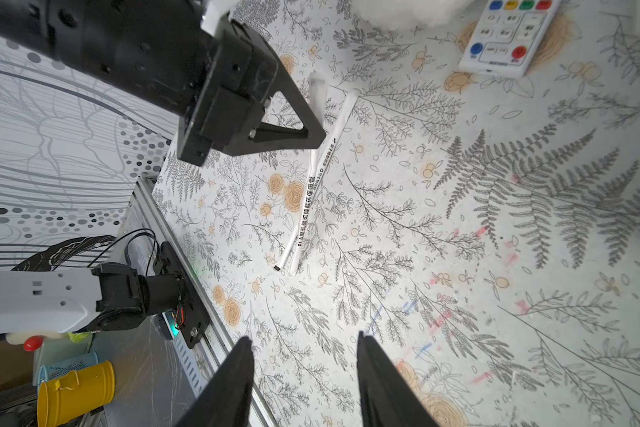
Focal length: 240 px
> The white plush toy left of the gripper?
No.
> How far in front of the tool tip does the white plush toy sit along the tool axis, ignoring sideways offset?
It's 20.3 cm.
